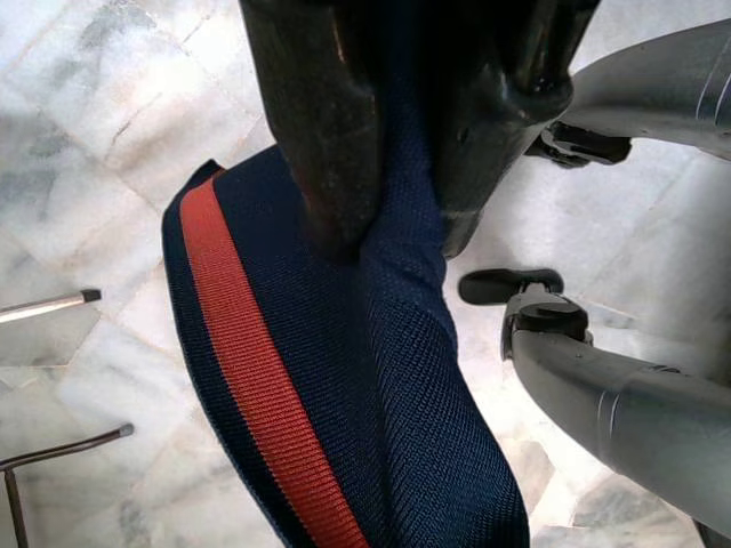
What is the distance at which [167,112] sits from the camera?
828 millimetres

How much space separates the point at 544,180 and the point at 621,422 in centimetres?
56.6

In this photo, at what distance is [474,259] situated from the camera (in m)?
0.837

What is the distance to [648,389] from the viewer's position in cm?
31.1

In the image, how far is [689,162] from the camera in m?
0.778

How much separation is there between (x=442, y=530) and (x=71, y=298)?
1016 mm

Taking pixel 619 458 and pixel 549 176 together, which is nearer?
pixel 619 458

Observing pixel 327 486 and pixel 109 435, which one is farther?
pixel 109 435

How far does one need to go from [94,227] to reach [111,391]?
0.361 m

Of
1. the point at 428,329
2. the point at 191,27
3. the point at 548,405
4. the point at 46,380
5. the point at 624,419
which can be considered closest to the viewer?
the point at 428,329

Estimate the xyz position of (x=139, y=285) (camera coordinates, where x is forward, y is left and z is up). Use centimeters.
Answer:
(91.7, 46.1, -0.5)

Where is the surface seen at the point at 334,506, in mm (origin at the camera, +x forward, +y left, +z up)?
(82, 6, -40)

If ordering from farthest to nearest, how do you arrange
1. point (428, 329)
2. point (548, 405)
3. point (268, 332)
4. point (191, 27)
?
point (191, 27) → point (548, 405) → point (268, 332) → point (428, 329)

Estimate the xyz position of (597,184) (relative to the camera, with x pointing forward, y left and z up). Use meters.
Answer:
(0.793, -0.407, 0.175)

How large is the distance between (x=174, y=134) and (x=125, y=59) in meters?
0.154

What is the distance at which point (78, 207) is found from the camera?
0.891 m

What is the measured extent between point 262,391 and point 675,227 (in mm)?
926

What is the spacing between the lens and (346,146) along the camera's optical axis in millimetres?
60

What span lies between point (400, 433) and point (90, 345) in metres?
1.077

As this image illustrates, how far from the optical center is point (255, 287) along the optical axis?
0.106 m

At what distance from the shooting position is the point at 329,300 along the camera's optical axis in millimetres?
96

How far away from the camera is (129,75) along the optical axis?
819 mm

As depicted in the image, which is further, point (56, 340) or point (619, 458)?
point (56, 340)
